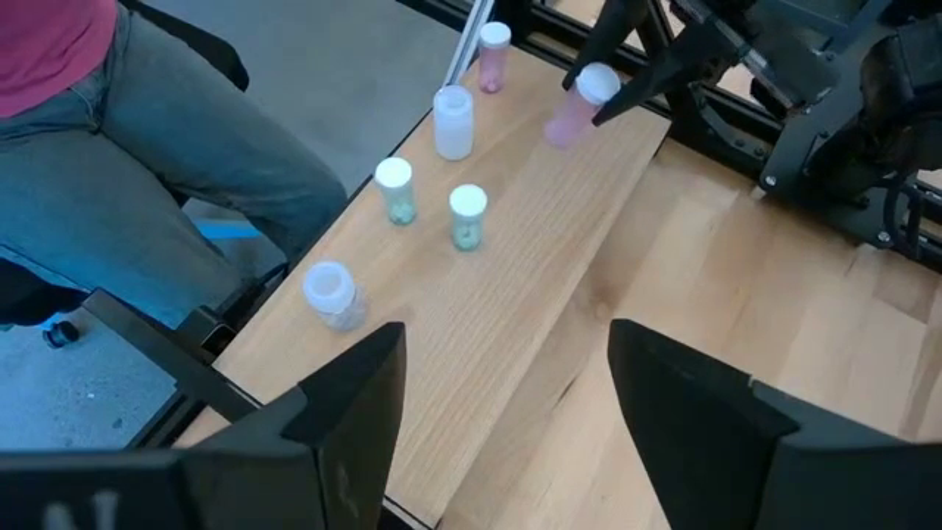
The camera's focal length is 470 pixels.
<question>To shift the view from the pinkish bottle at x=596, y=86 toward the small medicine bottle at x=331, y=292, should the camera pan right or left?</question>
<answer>left</answer>
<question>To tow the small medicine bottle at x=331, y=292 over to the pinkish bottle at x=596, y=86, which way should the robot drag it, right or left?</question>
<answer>right</answer>
